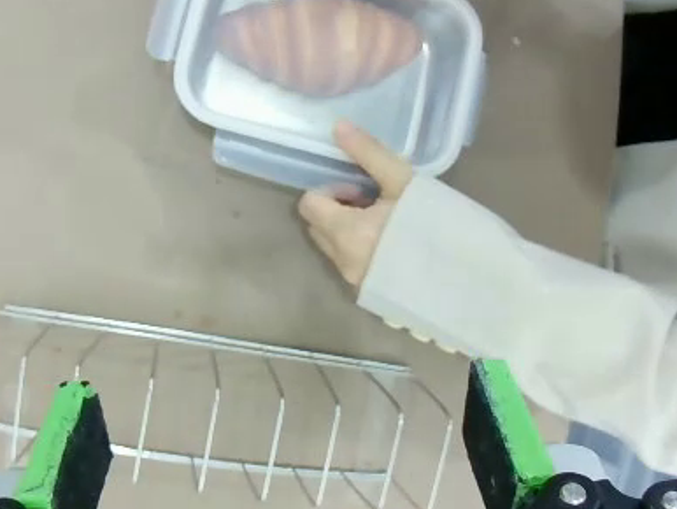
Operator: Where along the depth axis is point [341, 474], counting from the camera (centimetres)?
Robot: 47.0
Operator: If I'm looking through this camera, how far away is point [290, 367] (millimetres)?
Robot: 461
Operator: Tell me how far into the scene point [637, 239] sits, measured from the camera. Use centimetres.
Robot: 48.2
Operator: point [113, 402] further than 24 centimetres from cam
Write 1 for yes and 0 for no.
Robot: 1
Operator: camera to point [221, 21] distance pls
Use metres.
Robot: 0.413
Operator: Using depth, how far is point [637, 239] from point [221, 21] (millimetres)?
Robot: 363
